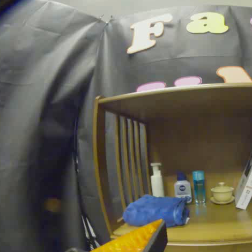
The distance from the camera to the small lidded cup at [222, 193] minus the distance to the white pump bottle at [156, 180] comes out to -14.0 cm.
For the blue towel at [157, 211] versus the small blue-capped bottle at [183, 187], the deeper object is the small blue-capped bottle.
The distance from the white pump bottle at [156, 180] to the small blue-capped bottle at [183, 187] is 10.1 cm.
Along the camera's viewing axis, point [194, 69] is 74.6 cm out.
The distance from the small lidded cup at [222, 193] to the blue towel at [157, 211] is 24.1 cm.
